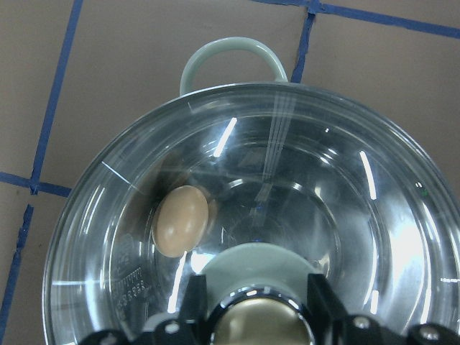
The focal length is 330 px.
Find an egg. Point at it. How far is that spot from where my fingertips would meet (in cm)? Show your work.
Where the fingertips would meet: at (256, 295), depth ≈ 16.0 cm
Egg: at (181, 215), depth ≈ 25.5 cm
Ahead = object depth − fingertip depth = 25.5 − 16.0 = 9.5 cm
Right of the fingertips ≈ -5.1 cm
Down from the fingertips ≈ -2.5 cm
Distance = √(ahead² + right² + down²) = √(9.5² + (-5.1)² + (-2.5)²) = 11.1 cm
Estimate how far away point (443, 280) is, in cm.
19.9
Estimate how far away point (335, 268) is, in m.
0.28
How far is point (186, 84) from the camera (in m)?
0.23
